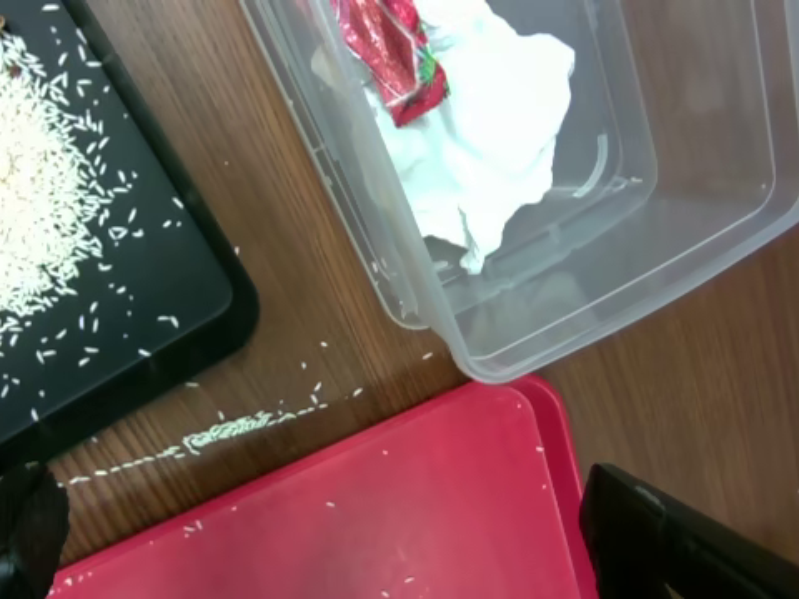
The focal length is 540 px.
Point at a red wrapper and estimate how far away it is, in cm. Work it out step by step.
Location: (390, 49)
Edges: (365, 64), (426, 37)
Apparent span = √((426 - 365)² + (64 - 37)²) = 67 px
Actual span ≈ 2.9 cm
Distance = focal length × actual span / apparent span = 540 × 2.9 / 67 = 23.4 cm
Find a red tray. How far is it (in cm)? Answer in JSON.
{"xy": [370, 503], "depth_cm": 34.2}
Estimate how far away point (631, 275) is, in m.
0.244
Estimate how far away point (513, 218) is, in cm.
31.3
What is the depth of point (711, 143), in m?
0.275
